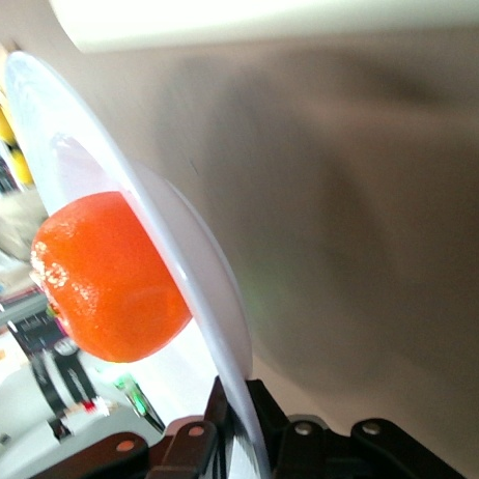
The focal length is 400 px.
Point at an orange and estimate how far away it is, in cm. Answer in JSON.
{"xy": [110, 289], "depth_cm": 15.3}
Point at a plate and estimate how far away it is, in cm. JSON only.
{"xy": [76, 161], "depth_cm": 19.4}
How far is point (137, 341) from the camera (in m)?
0.163
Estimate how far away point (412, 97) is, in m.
0.130
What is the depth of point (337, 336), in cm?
22.4
